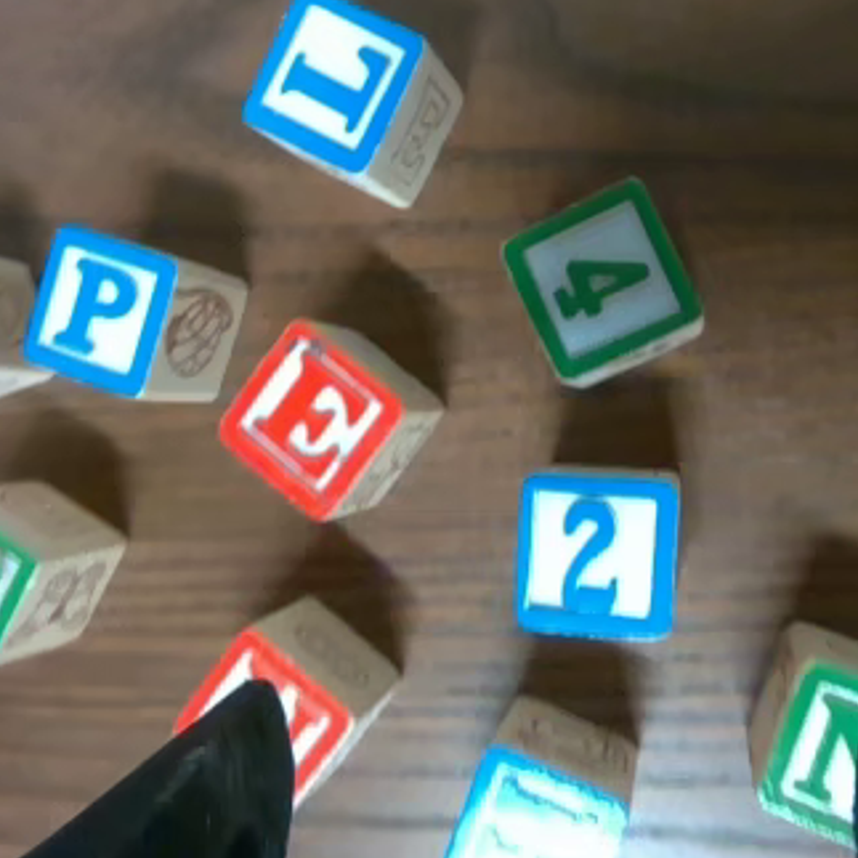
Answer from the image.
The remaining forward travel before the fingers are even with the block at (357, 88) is 11.0 centimetres.
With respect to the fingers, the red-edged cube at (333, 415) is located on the left.
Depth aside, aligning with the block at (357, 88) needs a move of 3.9 centimetres left and 6.1 centimetres up.
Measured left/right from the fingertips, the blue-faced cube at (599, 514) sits 0.8 centimetres right.
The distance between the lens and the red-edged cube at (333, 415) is 17.1 centimetres.
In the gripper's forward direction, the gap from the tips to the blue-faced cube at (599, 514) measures 6.9 centimetres.
